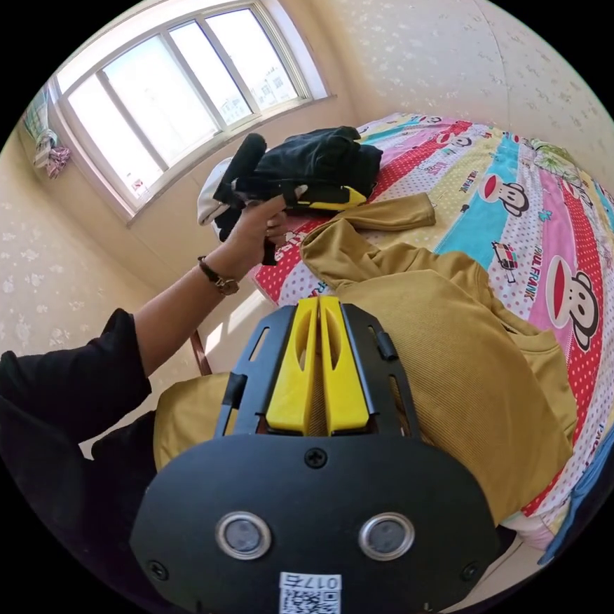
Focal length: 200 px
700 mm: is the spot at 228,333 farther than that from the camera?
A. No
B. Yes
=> B
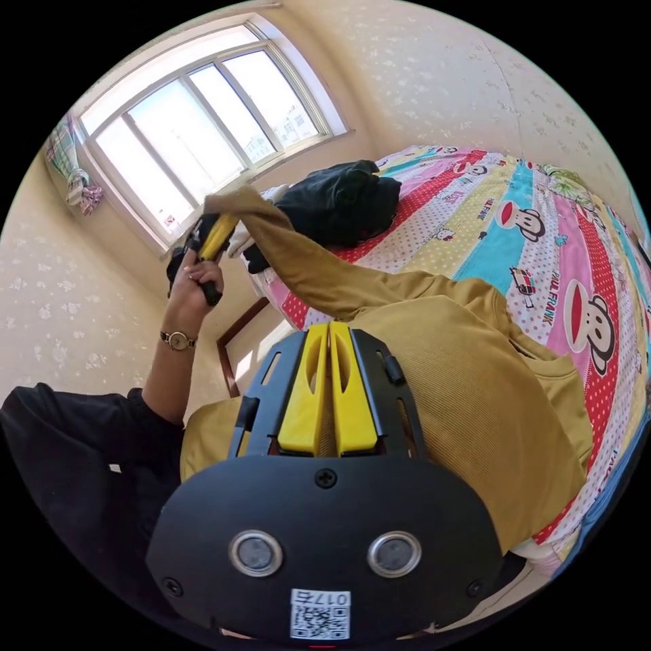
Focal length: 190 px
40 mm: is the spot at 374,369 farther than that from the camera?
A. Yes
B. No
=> A
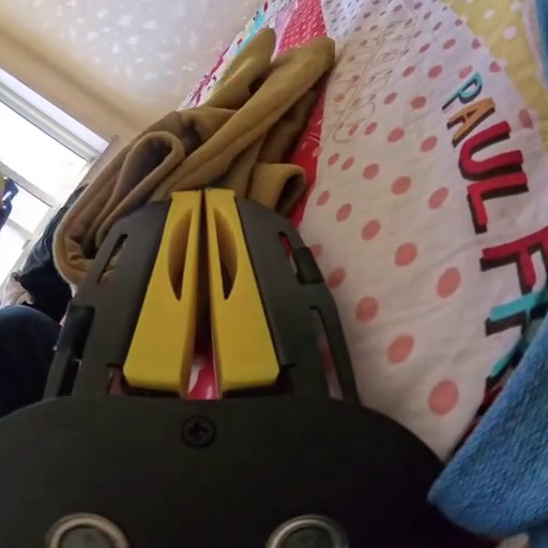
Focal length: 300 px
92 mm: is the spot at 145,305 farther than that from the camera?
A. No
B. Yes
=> A
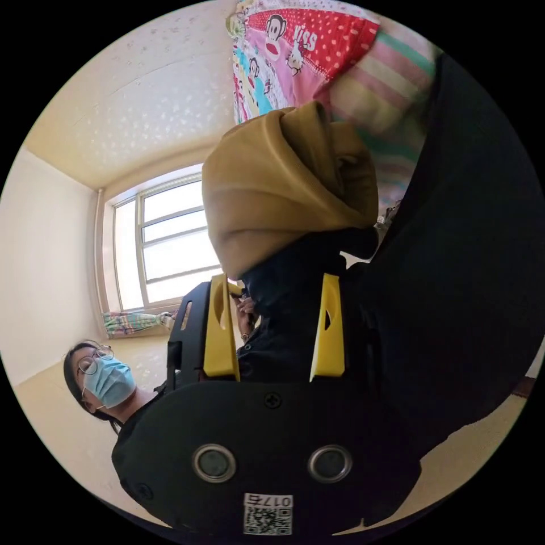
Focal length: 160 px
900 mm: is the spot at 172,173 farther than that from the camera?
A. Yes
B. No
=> A
